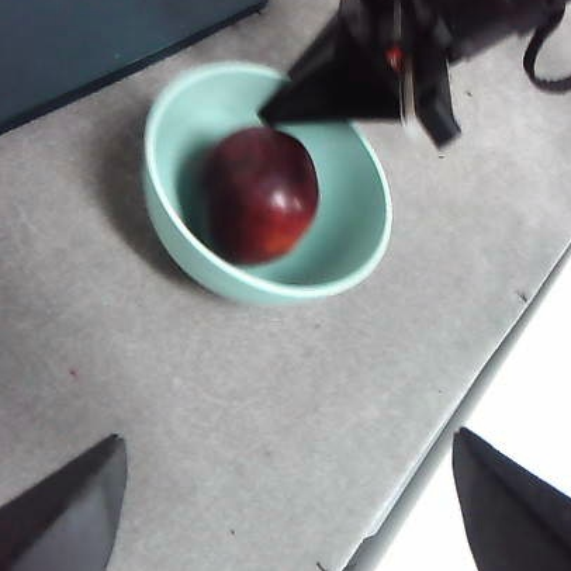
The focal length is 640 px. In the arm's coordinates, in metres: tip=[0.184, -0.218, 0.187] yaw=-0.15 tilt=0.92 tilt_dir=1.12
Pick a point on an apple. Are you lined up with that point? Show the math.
Apple: pixel (260, 186)
Where the gripper would land if lowered vertically: (142, 556)
Error right in the picture ≈ 0.023 m
Error up in the picture ≈ 0.144 m
Picture right, in the arm's axes = (cos(yaw), sin(yaw)) = (cos(-0.15), sin(-0.15)) = (0.989, -0.149)
Picture up, in the arm's axes = (-sin(yaw), cos(yaw)) = (0.149, 0.989)
Move = error right × picture right + error up × picture up = 0.023 × (0.989, -0.149) + 0.144 × (0.149, 0.989) = (0.044, 0.139) m
New position = tip + move = (0.184, -0.218) + (0.044, 0.139) = (0.228, -0.079) m
Distance to move = √(0.044² + 0.139²) = 0.146 m
Lined up (within 0.02 m)? 0.146 ≥ 0.02, so no
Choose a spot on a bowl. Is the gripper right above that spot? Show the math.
Bowl: pixel (214, 99)
Where the gripper would land if lowered vertically: (142, 556)
Error right in the picture ≈ 0.001 m
Error up in the picture ≈ 0.199 m
Picture right, in the arm's axes = (cos(yaw), sin(yaw)) = (cos(-0.15), sin(-0.15)) = (0.989, -0.149)
Picture up, in the arm's axes = (-sin(yaw), cos(yaw)) = (0.149, 0.989)
Move = error right × picture right + error up × picture up = 0.001 × (0.989, -0.149) + 0.199 × (0.149, 0.989) = (0.031, 0.197) m
New position = tip + move = (0.184, -0.218) + (0.031, 0.197) = (0.215, -0.021) m
Distance to move = √(0.031² + 0.197²) = 0.199 m
Lined up (within 0.02 m)? 0.199 ≥ 0.02, so no
